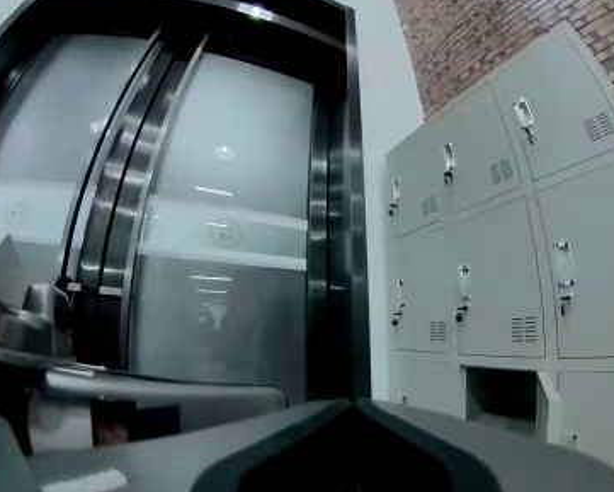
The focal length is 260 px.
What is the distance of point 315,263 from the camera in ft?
3.702

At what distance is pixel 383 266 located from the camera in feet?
3.277

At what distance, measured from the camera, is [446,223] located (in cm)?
74.3

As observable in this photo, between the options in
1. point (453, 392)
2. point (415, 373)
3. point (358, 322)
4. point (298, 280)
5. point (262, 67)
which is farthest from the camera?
point (262, 67)

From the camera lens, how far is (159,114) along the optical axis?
1045mm

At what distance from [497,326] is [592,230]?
1.073ft

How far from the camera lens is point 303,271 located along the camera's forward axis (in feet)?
3.609

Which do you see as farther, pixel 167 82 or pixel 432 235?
pixel 167 82

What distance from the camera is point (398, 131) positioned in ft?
4.246

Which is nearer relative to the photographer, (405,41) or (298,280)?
(298,280)

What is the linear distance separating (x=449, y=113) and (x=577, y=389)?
3.026 feet

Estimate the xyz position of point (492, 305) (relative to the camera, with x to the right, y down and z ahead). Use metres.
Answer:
(0.477, 0.149, 0.542)

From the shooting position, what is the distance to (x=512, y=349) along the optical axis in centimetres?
46.2

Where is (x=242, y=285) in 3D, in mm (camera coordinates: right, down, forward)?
(-252, 147, 995)

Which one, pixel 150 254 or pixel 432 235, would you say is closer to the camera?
pixel 432 235

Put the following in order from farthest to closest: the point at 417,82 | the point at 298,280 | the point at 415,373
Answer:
the point at 417,82
the point at 298,280
the point at 415,373

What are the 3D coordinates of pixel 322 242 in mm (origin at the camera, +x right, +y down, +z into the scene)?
(68, -16, 1168)

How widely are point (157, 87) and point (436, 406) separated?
1.700 metres

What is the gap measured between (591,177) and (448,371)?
2.118ft

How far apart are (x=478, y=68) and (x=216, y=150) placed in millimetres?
1419

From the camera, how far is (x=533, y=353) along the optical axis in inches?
16.19

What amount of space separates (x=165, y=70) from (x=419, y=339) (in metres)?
1.614

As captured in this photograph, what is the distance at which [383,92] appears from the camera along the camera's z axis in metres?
1.347
